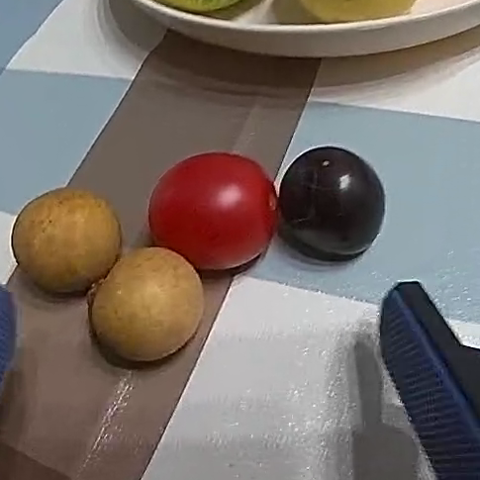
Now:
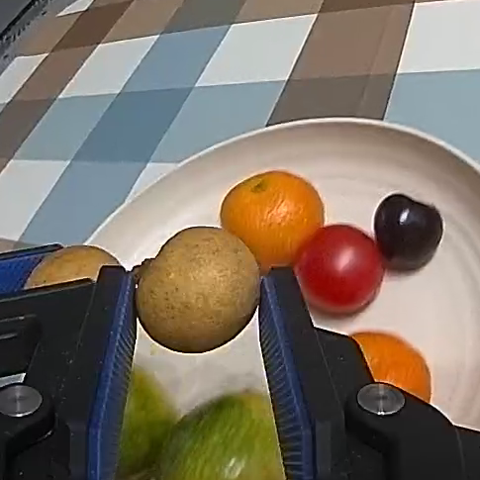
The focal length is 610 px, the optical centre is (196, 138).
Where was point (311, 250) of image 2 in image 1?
out of view
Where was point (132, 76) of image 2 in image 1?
out of view
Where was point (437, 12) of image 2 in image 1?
out of view
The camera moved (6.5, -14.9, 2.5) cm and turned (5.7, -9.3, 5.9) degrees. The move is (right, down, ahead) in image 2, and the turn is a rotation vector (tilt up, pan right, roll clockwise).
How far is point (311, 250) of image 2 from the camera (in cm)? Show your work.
In image 1: out of view, so can't triangulate
Estimated depth ≈ 21.0 cm
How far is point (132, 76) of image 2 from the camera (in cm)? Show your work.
In image 1: out of view, so can't triangulate
Estimated depth ≈ 42.9 cm
